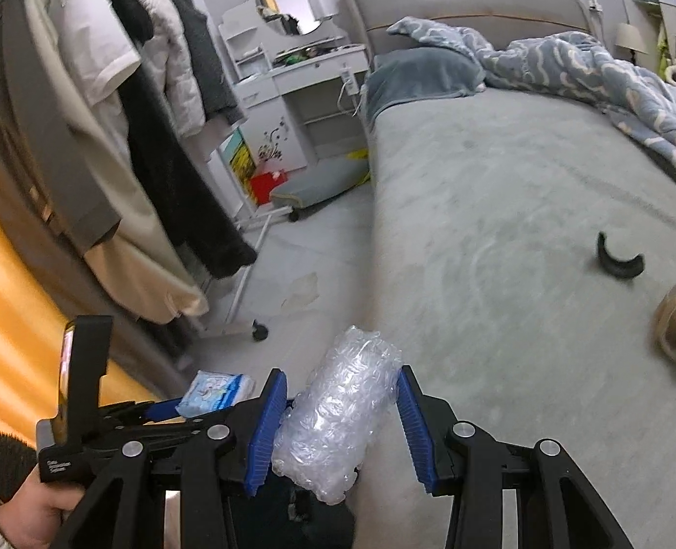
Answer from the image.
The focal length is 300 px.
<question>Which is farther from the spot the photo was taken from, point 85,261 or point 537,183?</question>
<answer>point 85,261</answer>
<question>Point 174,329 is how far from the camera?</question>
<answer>~80.9 cm</answer>
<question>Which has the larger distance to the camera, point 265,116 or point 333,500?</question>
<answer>point 265,116</answer>
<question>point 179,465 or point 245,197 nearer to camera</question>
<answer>point 179,465</answer>
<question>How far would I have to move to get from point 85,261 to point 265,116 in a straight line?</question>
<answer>~125.2 cm</answer>
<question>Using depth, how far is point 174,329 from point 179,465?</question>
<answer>~88.6 cm</answer>
